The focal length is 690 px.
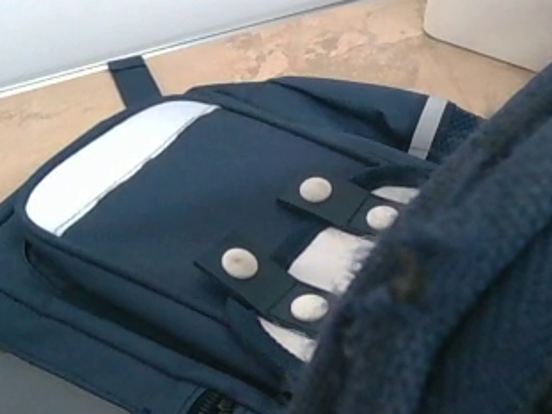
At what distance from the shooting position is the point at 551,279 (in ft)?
0.150

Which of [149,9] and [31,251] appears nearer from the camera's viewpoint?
[31,251]

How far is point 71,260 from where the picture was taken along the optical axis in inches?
11.07

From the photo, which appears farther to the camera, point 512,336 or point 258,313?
point 258,313

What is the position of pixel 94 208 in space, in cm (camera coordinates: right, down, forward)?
(-7.6, 0.1, 30.1)

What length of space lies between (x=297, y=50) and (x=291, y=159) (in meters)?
0.218

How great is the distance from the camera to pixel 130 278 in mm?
275

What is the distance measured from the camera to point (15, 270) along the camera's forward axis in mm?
289

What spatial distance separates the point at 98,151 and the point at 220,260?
0.092m

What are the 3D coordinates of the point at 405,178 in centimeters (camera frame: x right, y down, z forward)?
(6.1, -1.3, 32.3)

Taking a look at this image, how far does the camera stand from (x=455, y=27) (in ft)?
1.745

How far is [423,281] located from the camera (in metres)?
0.049

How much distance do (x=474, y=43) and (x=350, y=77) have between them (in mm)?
108

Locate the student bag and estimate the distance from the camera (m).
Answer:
[210,230], 0.295 m

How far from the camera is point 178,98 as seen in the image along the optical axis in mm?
363

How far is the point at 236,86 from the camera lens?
37.8cm

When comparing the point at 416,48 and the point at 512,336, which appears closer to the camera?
the point at 512,336

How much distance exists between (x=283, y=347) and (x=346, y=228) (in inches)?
2.67
